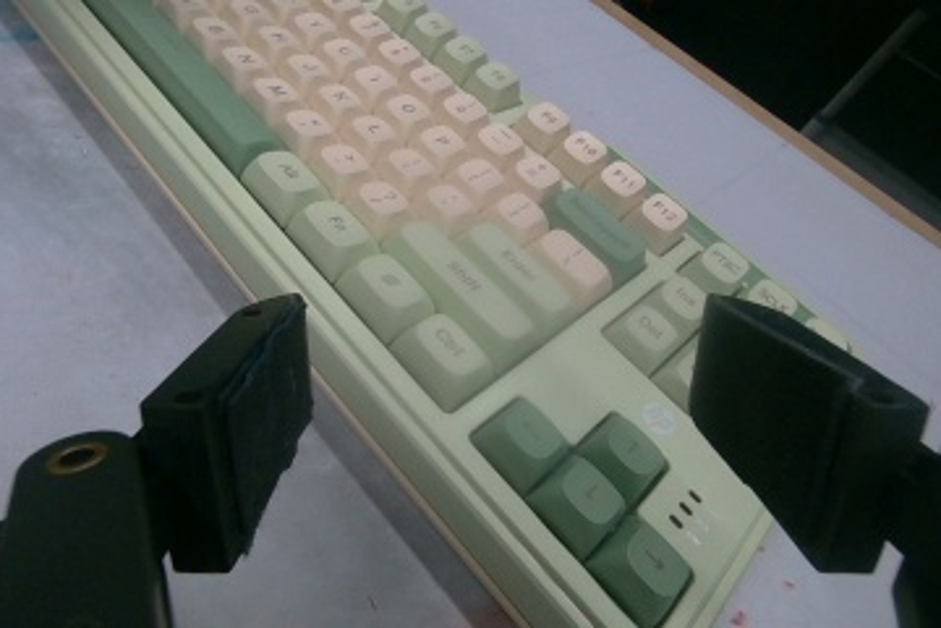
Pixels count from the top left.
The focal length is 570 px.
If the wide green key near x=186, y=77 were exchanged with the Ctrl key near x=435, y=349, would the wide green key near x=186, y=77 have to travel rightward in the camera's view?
yes
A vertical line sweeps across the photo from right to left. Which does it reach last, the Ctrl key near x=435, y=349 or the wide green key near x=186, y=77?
the wide green key
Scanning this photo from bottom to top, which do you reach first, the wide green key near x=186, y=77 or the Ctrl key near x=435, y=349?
the Ctrl key
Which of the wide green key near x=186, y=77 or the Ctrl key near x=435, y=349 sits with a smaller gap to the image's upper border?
the wide green key
